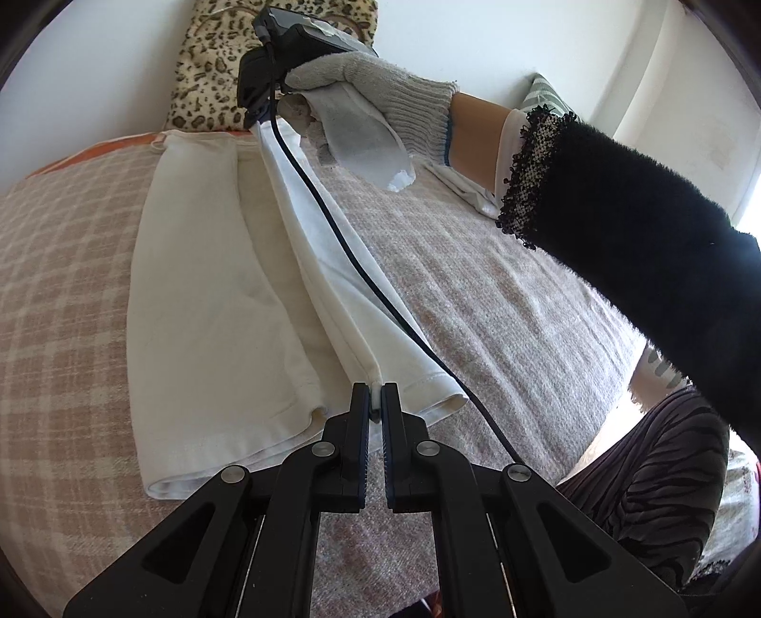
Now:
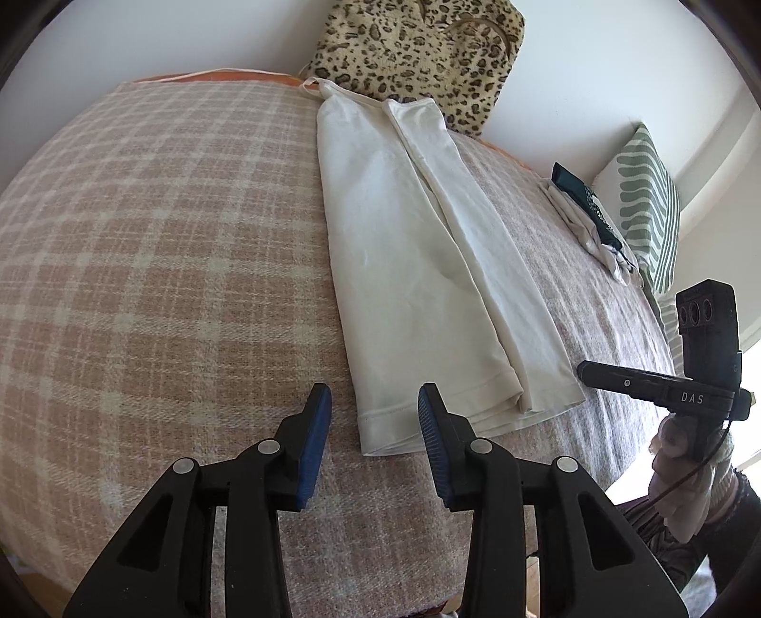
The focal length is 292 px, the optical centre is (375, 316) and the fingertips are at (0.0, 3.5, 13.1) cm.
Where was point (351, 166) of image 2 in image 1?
[162, 217]
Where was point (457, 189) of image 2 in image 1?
[291, 195]
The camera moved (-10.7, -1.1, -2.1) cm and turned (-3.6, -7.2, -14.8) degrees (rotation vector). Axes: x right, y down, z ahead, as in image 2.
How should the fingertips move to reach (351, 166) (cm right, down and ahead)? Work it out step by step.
In image 1: (162, 217)
Lens distortion: too large to triangulate
Depth by eye ≈ 22.3 cm
Right of the camera ≈ -2.1 cm
Down from the camera ≈ -12.7 cm
Offset = (right, down, depth) - fingertips = (-2.1, -12.7, 22.3) - (0.0, 3.5, 13.1) = (-2.1, -16.2, 9.2) cm
Between the fingers? no
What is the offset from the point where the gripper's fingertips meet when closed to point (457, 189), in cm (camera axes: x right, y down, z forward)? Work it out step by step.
In image 1: (291, 195)
Lens distortion: too large to triangulate
Depth by eye ≈ 27.6 cm
Right of the camera ≈ 8.5 cm
Down from the camera ≈ -13.3 cm
Offset = (right, down, depth) - fingertips = (8.5, -13.3, 27.6) - (0.0, 3.5, 13.1) = (8.5, -16.8, 14.5) cm
Between the fingers? no
